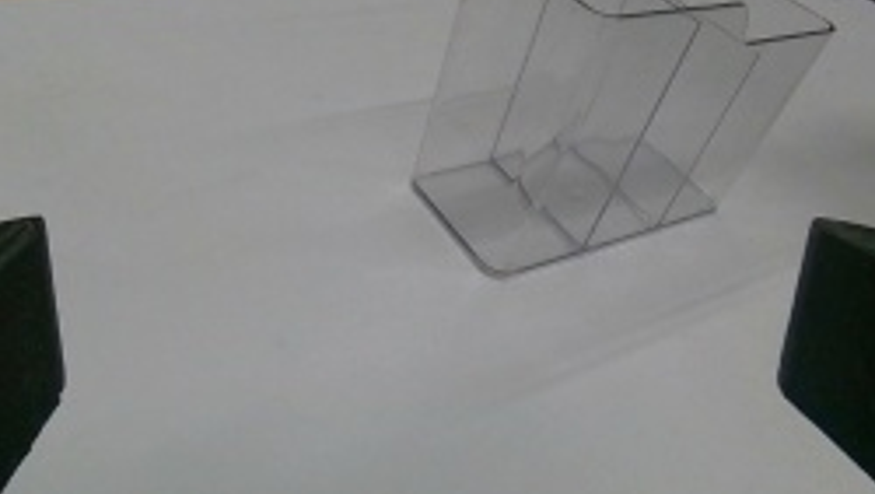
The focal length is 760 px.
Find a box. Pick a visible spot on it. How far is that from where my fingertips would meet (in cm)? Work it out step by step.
Where the fingertips would meet: pixel (435, 288), depth ≈ 11.4 cm
Box: pixel (610, 96), depth ≈ 22.4 cm
Forward = object depth - fingertip depth = 22.4 - 11.4 = 11.0 cm
Right of the fingertips ≈ 6.1 cm
Down from the fingertips ≈ -4.9 cm
Straight-line distance = √(forward² + right² + down²) = √(11.0² + 6.1² + (-4.9)²) = 13.5 cm
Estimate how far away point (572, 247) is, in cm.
28.1
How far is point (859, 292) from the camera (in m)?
0.082
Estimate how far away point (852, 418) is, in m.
0.083
